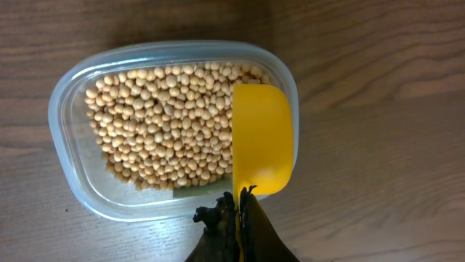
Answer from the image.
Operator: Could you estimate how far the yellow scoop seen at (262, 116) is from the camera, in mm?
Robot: ~108 millimeters
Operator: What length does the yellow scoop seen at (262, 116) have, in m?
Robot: ~0.053 meters
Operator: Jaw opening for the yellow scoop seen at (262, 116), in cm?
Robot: ~2.8 centimeters
